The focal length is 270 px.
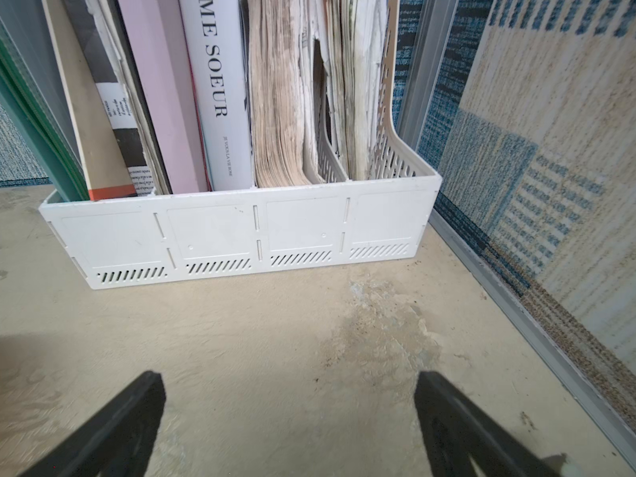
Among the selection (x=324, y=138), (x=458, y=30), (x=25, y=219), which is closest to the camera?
(x=324, y=138)

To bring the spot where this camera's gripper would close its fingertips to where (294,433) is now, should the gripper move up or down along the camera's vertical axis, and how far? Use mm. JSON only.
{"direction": "down", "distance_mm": 65}

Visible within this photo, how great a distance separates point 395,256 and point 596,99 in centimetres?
19.4

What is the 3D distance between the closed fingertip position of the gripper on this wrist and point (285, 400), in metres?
0.10

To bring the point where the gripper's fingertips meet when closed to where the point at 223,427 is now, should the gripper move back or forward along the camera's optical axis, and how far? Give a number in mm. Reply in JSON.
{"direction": "forward", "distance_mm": 72}

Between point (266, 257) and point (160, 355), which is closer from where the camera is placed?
point (160, 355)

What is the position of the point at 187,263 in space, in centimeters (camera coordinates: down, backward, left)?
(2.2, -23.8, 12.2)

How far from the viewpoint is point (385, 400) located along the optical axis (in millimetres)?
191

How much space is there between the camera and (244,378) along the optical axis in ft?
0.63

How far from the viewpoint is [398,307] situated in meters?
0.25

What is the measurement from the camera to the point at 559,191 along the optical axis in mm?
274

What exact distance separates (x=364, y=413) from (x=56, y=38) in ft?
1.01

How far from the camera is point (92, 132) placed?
0.611 ft

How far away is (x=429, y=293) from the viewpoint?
0.867ft

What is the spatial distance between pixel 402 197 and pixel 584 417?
7.10 inches

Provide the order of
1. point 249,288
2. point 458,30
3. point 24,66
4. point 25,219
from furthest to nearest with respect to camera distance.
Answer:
1. point 458,30
2. point 25,219
3. point 249,288
4. point 24,66

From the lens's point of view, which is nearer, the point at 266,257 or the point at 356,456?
the point at 356,456

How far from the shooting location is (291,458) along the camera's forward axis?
0.16 meters

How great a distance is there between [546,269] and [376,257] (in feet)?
0.54

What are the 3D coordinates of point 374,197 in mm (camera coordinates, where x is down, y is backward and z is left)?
(-33, -237, -47)

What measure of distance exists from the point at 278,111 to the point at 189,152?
75 millimetres

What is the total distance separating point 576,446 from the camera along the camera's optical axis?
18.5 centimetres

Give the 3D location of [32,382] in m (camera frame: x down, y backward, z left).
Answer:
(0.097, -0.173, 0.205)

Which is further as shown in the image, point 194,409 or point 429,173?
point 429,173

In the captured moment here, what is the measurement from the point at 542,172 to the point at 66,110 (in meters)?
0.41

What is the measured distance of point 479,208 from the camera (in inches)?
14.28

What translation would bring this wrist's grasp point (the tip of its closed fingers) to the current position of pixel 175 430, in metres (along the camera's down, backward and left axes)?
(0.064, -0.068, 0.081)
